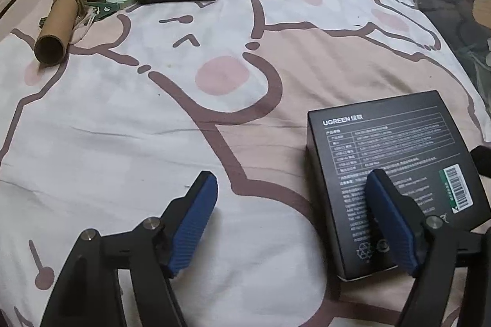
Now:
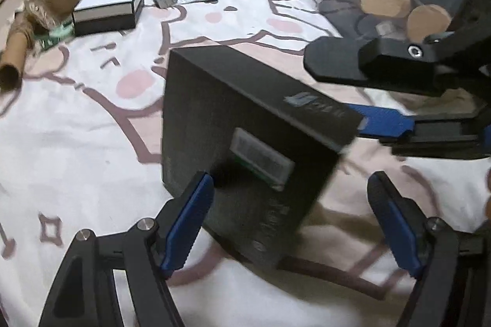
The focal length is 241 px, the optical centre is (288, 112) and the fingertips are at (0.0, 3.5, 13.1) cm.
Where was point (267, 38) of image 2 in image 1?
[376, 34]
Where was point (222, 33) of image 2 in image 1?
[326, 19]
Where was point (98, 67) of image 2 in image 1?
[169, 44]
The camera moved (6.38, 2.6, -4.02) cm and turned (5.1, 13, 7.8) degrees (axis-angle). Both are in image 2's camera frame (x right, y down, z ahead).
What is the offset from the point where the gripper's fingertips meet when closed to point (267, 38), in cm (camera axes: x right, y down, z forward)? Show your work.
In image 1: (376, 34)
Lens distortion: too large to triangulate
Depth ≈ 34.5 cm
Right of the camera ≈ -3.2 cm
Down from the camera ≈ -10.9 cm
Offset = (right, down, depth) − fingertips = (-3.2, -10.9, 34.5) − (0.0, 3.5, 13.1) = (-3.2, -14.4, 21.4) cm
Is that point where the fingertips would close? no
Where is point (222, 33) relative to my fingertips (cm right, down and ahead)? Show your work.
In image 1: (326, 19)
Lens distortion: too large to triangulate
Depth ≈ 32.4 cm
Right of the camera ≈ -9.6 cm
Down from the camera ≈ -11.3 cm
Offset = (right, down, depth) − fingertips = (-9.6, -11.3, 32.4) − (0.0, 3.5, 13.1) = (-9.6, -14.8, 19.3) cm
Is that point where the fingertips would close? no
